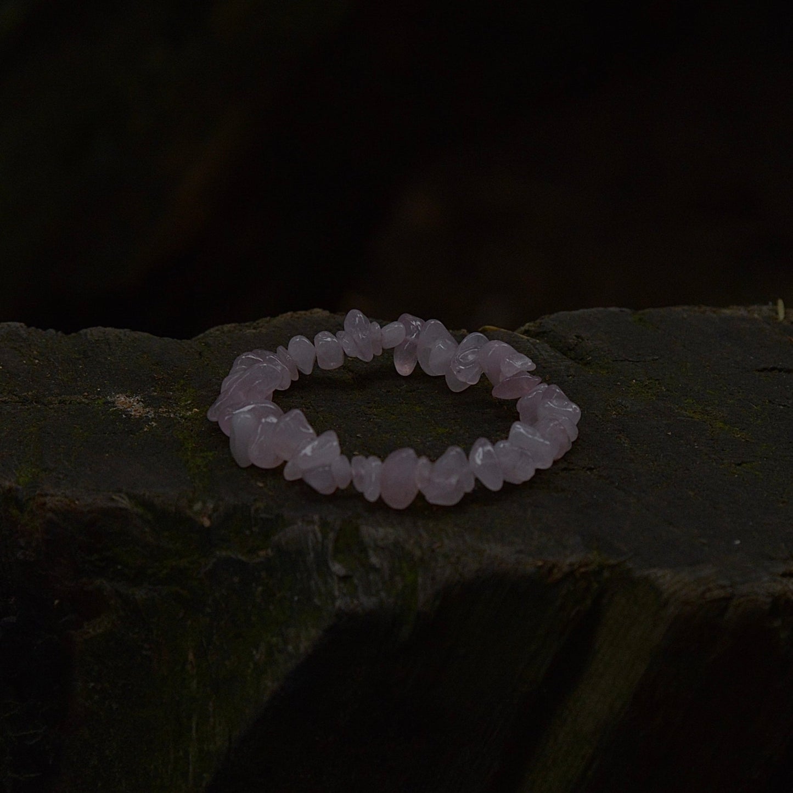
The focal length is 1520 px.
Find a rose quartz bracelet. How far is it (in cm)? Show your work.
Position in the image: (404, 465)
Edges: (210, 408), (578, 417)
Apparent size = √((578 - 210)² + (417 - 408)²) = 368 px
True size ≈ 7.4 cm
Depth = focal length · true size / apparent size = 1520 · 7.4 / 368 = 30.6 cm
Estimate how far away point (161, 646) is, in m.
0.296
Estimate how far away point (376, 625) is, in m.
0.275
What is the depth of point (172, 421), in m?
0.314
